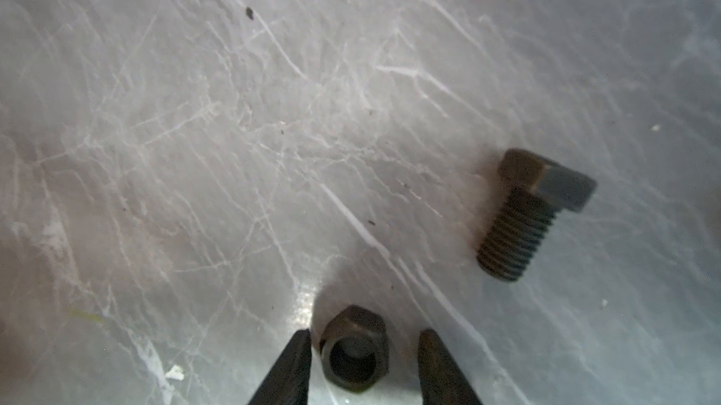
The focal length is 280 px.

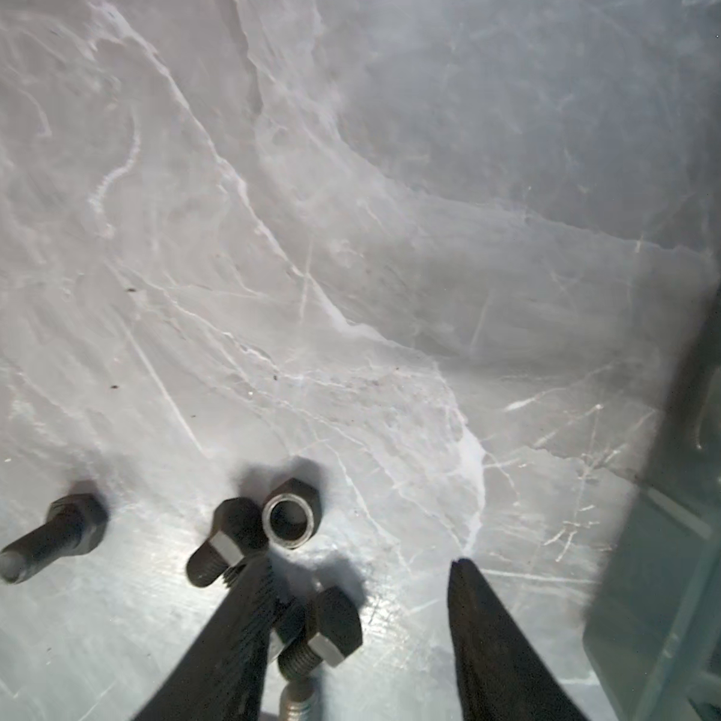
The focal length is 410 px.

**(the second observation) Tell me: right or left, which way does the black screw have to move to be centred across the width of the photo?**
right

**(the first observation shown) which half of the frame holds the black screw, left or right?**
right

